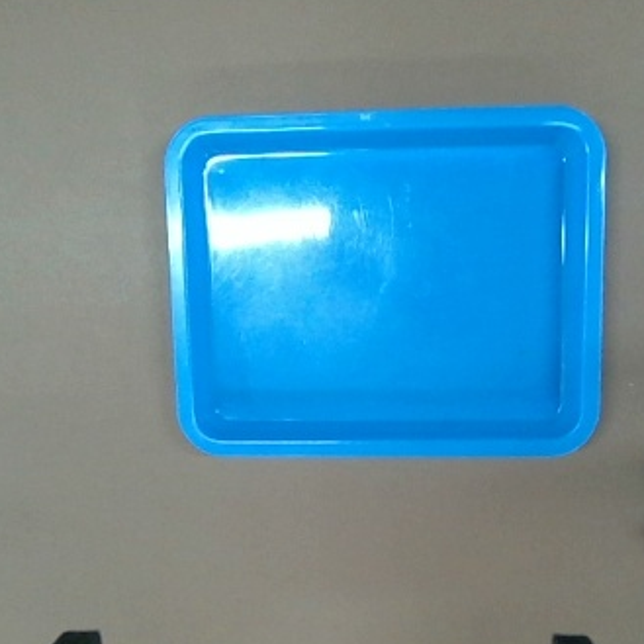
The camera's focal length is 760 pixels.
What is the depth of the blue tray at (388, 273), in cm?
59.0
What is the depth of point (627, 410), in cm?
61.5
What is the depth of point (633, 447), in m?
0.620
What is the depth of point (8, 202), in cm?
61.8
